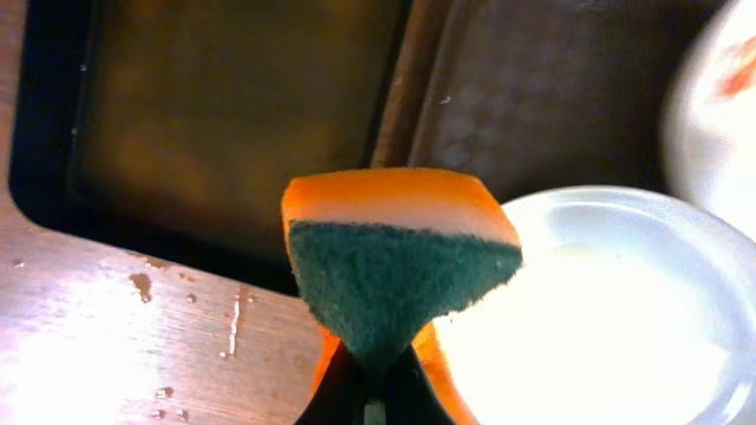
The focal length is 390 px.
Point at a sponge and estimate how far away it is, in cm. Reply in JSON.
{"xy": [403, 243], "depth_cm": 7.1}
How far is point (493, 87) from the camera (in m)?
0.228
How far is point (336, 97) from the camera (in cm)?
23.0
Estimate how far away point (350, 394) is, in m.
0.062
